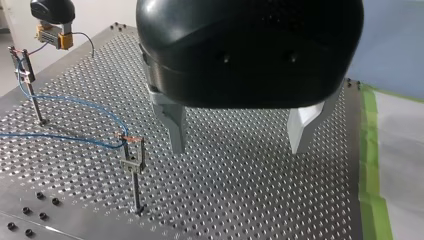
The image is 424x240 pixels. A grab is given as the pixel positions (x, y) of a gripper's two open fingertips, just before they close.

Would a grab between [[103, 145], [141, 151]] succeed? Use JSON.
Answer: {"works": false, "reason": "finger_hits_object"}

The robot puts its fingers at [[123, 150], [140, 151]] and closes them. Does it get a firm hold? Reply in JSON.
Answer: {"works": false, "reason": "too_narrow"}

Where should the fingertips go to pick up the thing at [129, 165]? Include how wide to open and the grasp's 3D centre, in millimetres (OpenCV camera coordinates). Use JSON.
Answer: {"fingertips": [[110, 148], [153, 153]], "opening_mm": 60, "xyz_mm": [-117, 30, 427]}

